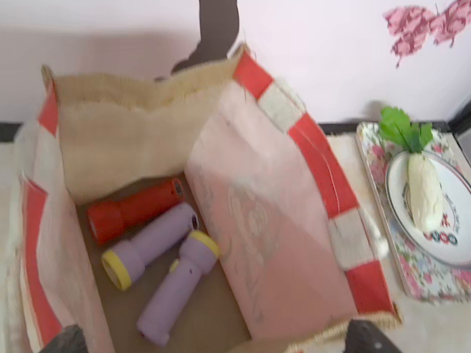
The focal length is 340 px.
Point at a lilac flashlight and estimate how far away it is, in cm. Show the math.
Pixel: (150, 243)
Edge pixels: (109, 275), (193, 210)
Apparent size = √((193 - 109)² + (275 - 210)²) = 106 px
Real size ≈ 12.1 cm
Depth = focal length · real size / apparent size = 340 · 12.1 / 106 = 38.8 cm
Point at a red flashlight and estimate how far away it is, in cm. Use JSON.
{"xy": [137, 210], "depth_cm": 41.5}
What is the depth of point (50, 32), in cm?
38.8
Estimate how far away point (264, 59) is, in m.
0.508
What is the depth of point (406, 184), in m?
0.598
